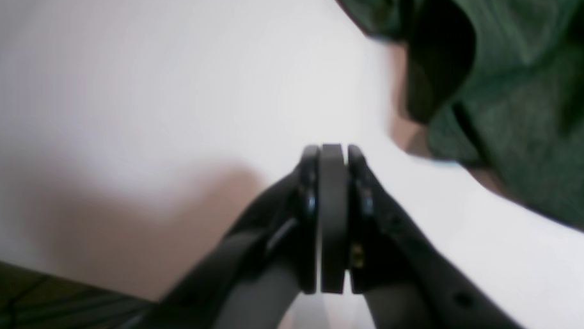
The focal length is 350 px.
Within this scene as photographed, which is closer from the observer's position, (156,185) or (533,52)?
(533,52)

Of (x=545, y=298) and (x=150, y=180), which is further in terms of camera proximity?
(x=150, y=180)

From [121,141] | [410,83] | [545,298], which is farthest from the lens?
[121,141]

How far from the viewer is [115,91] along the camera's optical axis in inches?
9.11

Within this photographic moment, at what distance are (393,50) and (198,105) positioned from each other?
0.367ft

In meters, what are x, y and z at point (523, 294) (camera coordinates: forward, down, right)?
(0.135, 0.055, 0.098)

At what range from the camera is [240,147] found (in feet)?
0.632

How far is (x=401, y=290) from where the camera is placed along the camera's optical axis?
0.070 metres

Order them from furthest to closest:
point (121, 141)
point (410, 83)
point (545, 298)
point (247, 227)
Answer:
point (121, 141), point (410, 83), point (545, 298), point (247, 227)

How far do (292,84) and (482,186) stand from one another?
10.8cm

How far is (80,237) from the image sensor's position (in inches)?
8.54

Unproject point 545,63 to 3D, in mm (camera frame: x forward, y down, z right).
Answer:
(151, -47, 117)

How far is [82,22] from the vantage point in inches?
9.95

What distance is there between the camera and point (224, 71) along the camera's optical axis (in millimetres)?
206

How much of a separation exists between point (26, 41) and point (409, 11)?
0.843 ft

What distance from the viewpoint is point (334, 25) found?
0.619ft

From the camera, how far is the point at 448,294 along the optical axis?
58 millimetres

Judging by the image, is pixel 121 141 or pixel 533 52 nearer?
pixel 533 52

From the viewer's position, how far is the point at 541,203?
0.139 m

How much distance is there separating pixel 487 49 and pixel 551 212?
7.6cm

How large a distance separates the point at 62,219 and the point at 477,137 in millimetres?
239

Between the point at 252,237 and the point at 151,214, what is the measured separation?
0.144 meters

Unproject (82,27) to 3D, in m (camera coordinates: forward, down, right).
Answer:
(0.252, -0.090, -0.138)
